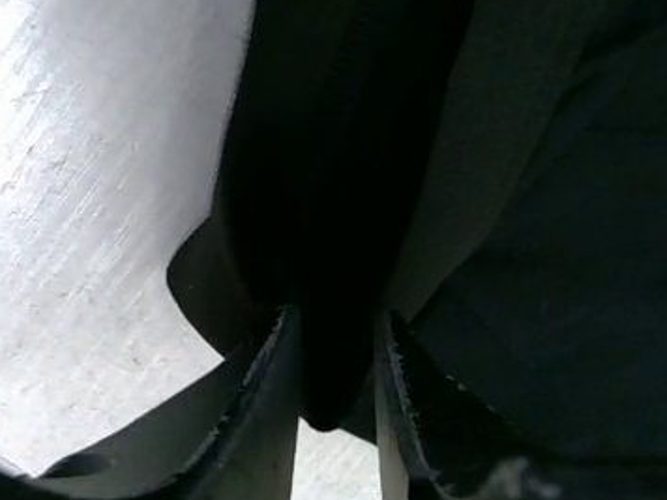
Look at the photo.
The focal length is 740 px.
pixel (478,120) depth (m)	0.161
camera depth of pixel (205,457) (m)	0.078
pixel (304,152) vs pixel (549,270) nearer camera	pixel (304,152)
